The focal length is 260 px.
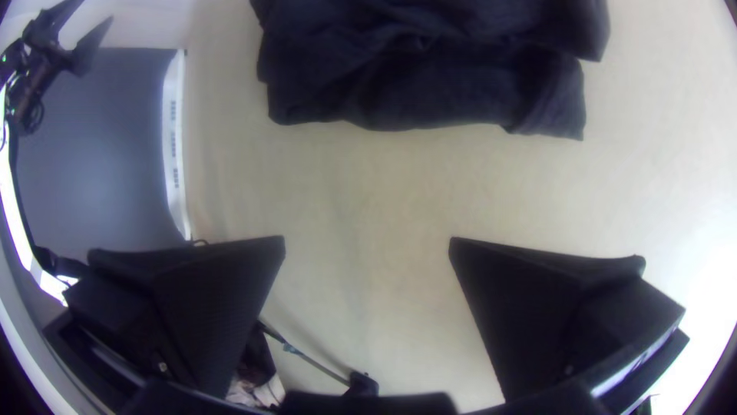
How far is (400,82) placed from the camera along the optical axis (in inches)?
6.97

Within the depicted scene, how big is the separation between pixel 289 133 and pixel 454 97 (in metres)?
0.20

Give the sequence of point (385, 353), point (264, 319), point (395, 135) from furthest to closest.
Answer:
1. point (264, 319)
2. point (385, 353)
3. point (395, 135)

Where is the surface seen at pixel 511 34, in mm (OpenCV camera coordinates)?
(84, -83, 122)

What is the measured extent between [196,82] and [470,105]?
0.60 metres

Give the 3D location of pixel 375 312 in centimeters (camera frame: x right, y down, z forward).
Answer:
(0.6, 14.7, 25.9)

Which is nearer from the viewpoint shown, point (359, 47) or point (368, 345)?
point (359, 47)

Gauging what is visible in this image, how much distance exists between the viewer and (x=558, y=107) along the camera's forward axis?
11.6cm

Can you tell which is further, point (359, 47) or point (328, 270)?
point (328, 270)

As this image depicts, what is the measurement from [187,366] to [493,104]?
0.604 ft

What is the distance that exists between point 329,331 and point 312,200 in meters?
0.18

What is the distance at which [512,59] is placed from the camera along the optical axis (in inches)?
5.17

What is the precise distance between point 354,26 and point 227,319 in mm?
194

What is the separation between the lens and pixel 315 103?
236 mm

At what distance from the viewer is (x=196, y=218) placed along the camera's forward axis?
569mm

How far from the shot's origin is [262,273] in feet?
0.29

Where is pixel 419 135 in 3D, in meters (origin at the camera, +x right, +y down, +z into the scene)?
(0.040, -0.032, 0.207)

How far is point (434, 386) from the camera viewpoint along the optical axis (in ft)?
0.73

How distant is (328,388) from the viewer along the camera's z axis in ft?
1.13

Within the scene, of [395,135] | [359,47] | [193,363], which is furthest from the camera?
[395,135]

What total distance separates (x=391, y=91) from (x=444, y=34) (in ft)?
0.19

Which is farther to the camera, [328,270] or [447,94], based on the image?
[328,270]

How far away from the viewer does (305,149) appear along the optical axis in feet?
0.94
